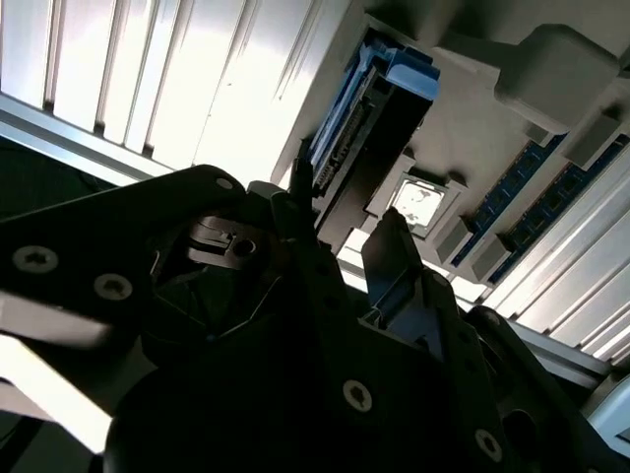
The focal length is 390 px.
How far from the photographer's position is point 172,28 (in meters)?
0.263

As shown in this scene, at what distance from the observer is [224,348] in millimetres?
72

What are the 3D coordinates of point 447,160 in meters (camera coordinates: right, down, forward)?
(0.099, -0.055, 0.289)

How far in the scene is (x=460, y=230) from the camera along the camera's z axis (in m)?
0.303

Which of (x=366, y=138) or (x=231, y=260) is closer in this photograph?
(x=231, y=260)

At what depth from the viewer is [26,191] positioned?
1.263 metres

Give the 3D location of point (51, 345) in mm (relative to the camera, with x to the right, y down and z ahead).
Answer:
(-44, 18, 64)

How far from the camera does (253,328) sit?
7.9 centimetres

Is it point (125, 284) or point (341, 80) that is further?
point (341, 80)

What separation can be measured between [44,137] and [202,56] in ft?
0.490

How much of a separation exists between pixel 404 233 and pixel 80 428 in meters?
0.109

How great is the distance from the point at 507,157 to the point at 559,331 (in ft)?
0.656

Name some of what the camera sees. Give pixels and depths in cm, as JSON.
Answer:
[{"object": "disk", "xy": [360, 107], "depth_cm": 13.1}]

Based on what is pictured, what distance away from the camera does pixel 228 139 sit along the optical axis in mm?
300

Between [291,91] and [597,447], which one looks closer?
[597,447]

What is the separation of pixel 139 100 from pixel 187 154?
5.1 cm

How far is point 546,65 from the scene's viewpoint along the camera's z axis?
129 millimetres

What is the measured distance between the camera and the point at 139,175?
12.63 inches
